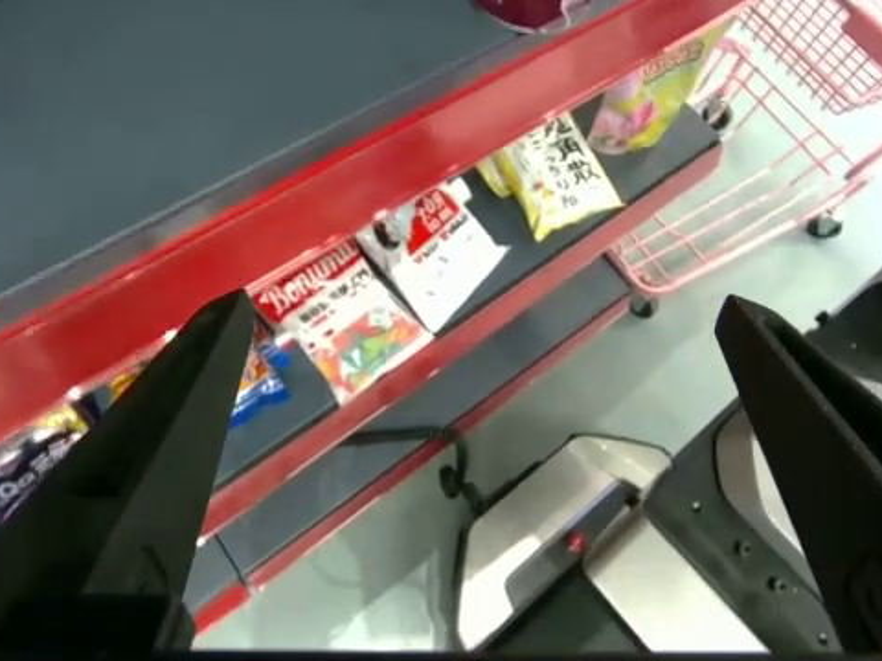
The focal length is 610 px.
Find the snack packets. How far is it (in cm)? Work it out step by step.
Position in the image: (408, 276)
Opposite edges: (393, 286), (479, 222)
Apparent span = √((479 − 393)² + (286 − 222)²) = 107 px
Real span ≈ 12.6 cm
Distance from the camera = focal length × real span ÷ apparent span = 610 × 12.6 ÷ 107 = 71.8 cm
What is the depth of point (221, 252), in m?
0.241
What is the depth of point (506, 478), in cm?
112.2
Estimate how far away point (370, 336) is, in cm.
64.3
